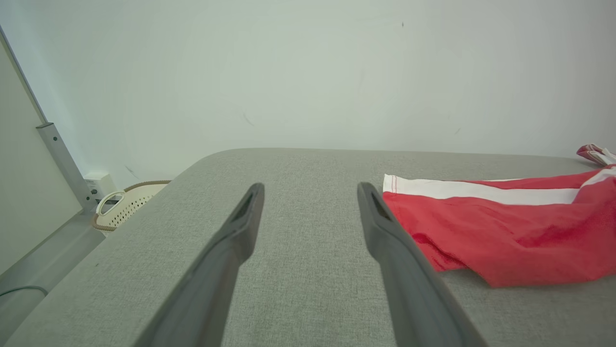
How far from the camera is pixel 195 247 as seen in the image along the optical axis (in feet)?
0.847

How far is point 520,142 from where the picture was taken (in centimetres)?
57.2

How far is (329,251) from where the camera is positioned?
0.240 m

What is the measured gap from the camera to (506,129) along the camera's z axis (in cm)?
56.4

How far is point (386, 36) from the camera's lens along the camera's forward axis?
20.27 inches

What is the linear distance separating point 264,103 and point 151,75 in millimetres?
317

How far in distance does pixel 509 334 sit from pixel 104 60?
36.97 inches

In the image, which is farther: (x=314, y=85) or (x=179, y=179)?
(x=314, y=85)

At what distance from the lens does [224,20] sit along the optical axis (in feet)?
1.784

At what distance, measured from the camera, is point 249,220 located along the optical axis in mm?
86

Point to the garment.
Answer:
(506, 232)

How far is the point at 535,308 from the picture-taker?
0.590 ft

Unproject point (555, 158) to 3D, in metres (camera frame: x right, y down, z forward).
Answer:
(0.485, -0.015, 0.429)

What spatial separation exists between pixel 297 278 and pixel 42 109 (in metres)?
0.930

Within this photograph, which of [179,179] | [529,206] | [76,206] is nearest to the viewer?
[529,206]

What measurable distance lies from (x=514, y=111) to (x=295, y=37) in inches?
21.67

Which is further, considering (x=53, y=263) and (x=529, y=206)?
(x=53, y=263)

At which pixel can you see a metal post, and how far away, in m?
(62, 164), 0.692 m

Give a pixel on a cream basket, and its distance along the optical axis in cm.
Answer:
(120, 209), 71.4 cm

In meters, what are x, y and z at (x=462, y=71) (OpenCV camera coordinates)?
(0.359, -0.216, 0.523)
